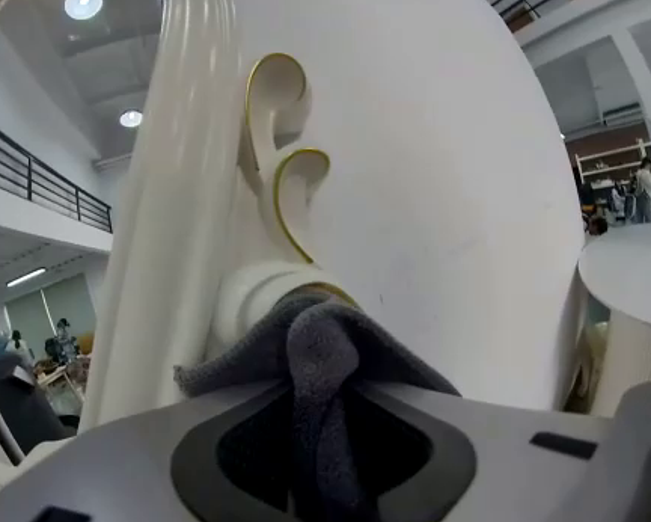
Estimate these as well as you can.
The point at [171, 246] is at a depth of 0.08 m.
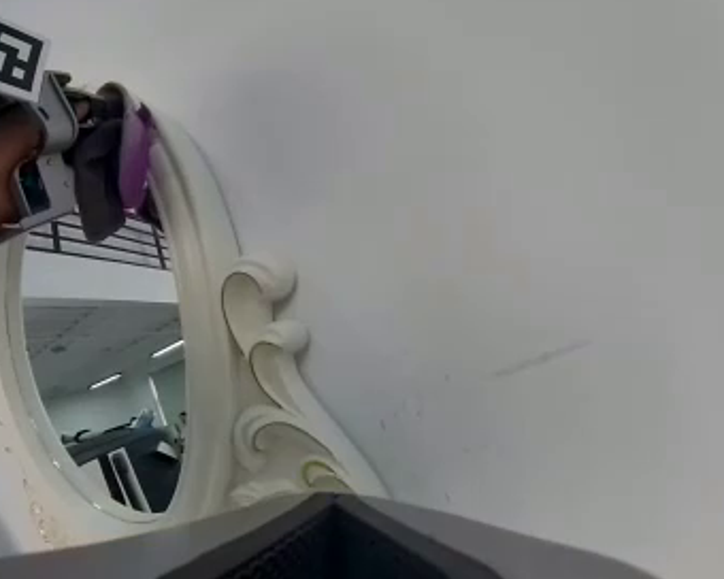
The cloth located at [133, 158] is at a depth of 0.26 m.
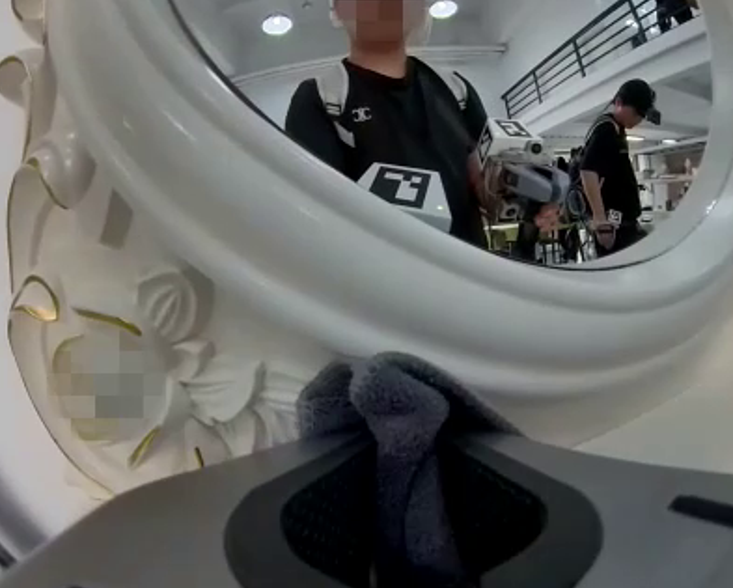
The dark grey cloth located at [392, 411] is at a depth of 0.09 m.
